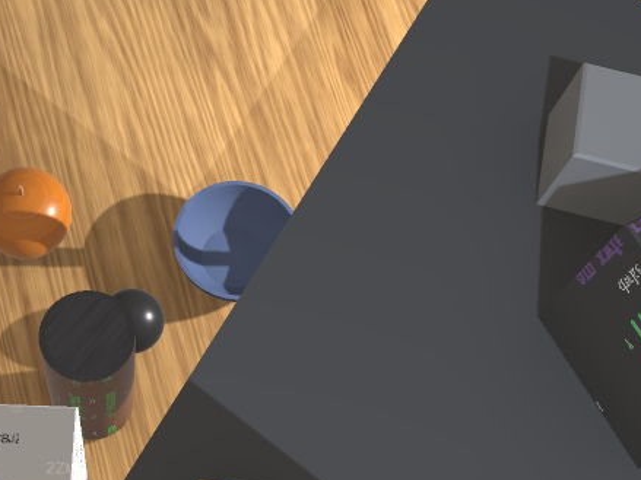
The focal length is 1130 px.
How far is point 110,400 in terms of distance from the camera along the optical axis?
2.118 feet

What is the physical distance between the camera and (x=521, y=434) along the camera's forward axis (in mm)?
382

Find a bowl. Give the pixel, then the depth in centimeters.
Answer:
(227, 235), 78.7 centimeters

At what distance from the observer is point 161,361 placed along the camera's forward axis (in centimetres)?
74.6

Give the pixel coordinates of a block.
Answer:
(615, 146)

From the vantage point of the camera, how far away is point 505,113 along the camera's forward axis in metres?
0.434

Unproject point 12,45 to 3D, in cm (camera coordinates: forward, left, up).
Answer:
(82.9, 23.0, 14.5)

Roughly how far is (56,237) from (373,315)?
0.393 meters

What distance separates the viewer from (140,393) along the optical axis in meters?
0.735

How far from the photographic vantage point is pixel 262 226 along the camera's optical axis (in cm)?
78.9

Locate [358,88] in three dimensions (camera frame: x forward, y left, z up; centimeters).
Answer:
(86.0, -2.8, 11.5)

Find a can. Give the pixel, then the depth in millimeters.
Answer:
[91, 359], 601 millimeters

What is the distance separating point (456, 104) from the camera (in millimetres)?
432

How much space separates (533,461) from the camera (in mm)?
378
